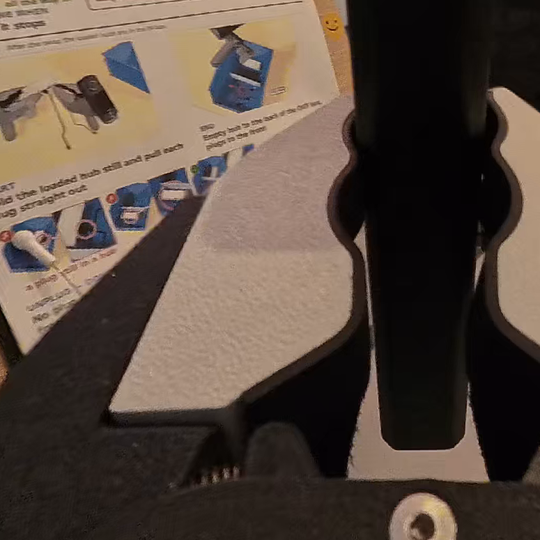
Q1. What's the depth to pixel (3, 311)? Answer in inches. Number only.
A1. 14.6

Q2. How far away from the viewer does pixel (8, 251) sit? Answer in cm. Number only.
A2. 36.9

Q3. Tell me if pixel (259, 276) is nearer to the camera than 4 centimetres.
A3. no

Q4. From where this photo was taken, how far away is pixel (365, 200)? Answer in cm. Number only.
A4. 10.8

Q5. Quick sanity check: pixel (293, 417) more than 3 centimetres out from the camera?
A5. yes

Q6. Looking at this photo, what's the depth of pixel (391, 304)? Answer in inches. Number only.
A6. 4.8

